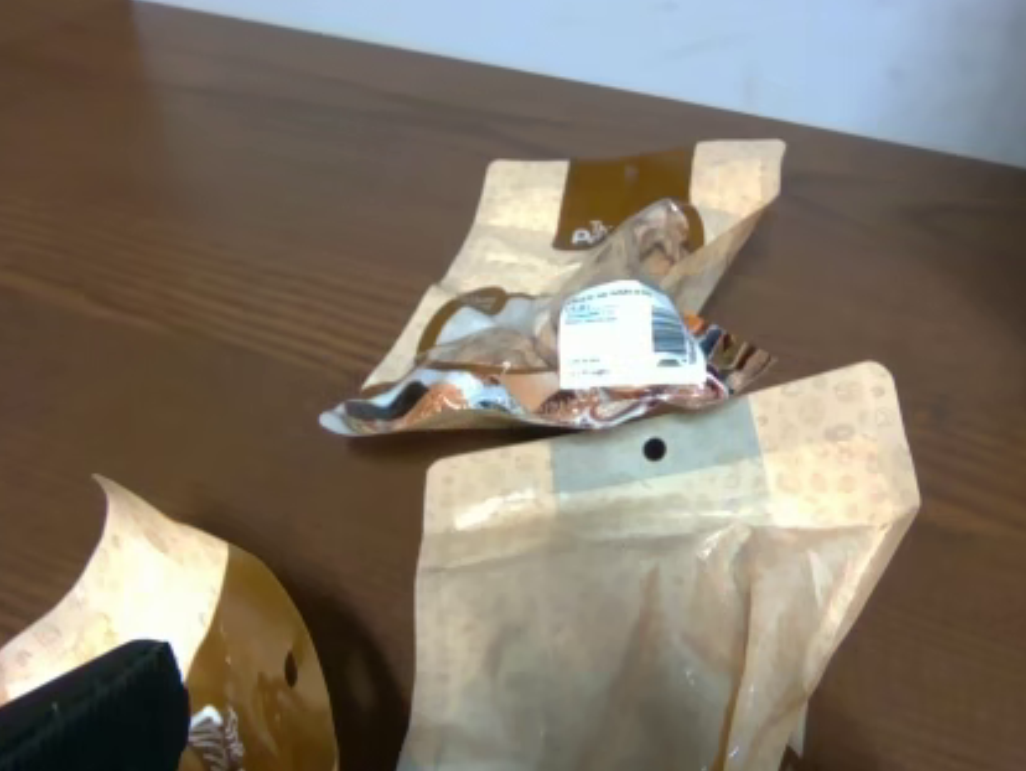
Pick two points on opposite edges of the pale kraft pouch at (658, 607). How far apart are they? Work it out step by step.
Actual span ≈ 12.4 cm
Opposite edges: (417, 607), (861, 607)
Span in the image = 861 - 417 = 444 px
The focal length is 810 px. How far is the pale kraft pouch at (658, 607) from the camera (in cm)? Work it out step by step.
Depth = focal length · actual span / span in the image = 810 · 12.4 / 444 = 22.6 cm
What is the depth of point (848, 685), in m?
0.240
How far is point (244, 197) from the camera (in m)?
0.425
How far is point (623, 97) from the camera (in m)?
0.562
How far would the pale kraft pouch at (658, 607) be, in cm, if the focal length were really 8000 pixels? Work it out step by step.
Depth = focal length · actual span / span in the image = 8000 · 12.4 / 444 = 223.4 cm
